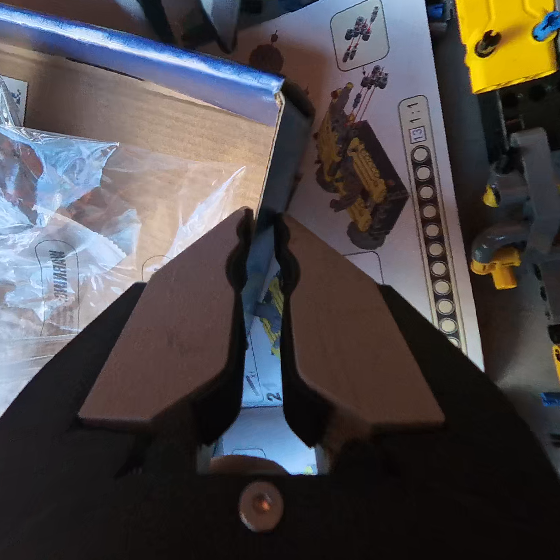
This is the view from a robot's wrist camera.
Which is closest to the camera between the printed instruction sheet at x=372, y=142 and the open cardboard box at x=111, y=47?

The open cardboard box

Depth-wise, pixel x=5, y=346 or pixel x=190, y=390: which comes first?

Pixel x=190, y=390

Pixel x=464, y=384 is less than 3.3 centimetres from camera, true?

No

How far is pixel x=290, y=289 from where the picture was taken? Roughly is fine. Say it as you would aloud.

Ten centimetres

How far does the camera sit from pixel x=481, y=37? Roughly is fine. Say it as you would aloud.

Twelve centimetres

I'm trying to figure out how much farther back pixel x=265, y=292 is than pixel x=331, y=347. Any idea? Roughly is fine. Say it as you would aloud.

Ten centimetres

